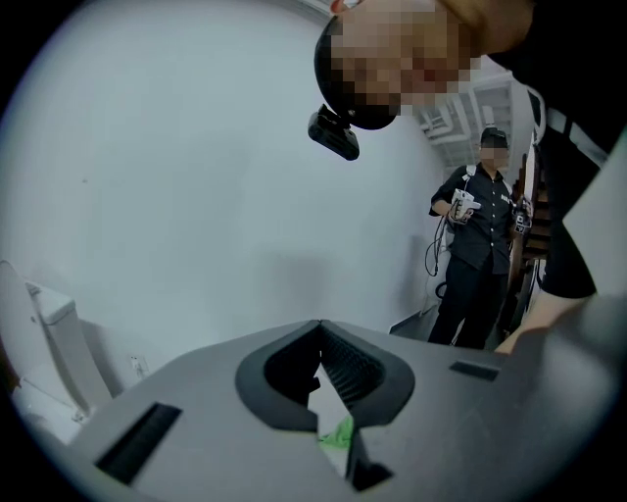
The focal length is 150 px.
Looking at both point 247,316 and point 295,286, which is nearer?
point 247,316

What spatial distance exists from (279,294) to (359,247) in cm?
45.6

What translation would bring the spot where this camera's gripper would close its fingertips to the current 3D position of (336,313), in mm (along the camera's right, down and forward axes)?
(99, 272, 610)

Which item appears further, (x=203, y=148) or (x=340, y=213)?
(x=340, y=213)

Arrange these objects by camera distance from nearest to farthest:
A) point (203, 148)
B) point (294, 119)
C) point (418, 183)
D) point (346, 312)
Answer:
point (203, 148) → point (294, 119) → point (346, 312) → point (418, 183)

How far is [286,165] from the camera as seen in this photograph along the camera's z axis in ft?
1.620

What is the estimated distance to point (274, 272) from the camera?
522mm

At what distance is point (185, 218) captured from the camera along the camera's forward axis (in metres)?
0.348

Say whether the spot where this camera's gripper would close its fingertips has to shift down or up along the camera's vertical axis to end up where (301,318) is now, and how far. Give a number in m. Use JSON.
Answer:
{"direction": "down", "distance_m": 0.243}

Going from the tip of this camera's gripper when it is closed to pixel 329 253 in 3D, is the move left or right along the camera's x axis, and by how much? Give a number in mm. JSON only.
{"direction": "right", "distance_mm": 54}

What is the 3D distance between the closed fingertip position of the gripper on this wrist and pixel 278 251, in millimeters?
437

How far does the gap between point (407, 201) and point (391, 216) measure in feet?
0.945

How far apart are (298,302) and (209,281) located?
13.55 inches

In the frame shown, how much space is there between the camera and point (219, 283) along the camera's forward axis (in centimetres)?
42.4

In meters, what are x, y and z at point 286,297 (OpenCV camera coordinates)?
(-0.114, 0.187, 0.559)

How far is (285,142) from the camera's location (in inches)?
18.79

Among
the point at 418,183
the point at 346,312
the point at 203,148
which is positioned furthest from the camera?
the point at 418,183

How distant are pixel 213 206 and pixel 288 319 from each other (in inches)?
19.68

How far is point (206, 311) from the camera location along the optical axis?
0.405 metres

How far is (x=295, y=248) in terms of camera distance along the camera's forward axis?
55.5 cm

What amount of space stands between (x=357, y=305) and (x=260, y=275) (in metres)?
0.581

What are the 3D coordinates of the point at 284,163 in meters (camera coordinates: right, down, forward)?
(-0.113, -0.316, 0.488)

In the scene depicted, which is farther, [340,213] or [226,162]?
[340,213]

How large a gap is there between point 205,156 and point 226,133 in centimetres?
10.6

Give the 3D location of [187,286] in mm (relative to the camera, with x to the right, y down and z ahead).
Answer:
(-398, 115, 369)

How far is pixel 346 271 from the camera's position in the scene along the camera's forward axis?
719mm

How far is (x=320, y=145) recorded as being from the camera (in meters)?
0.559
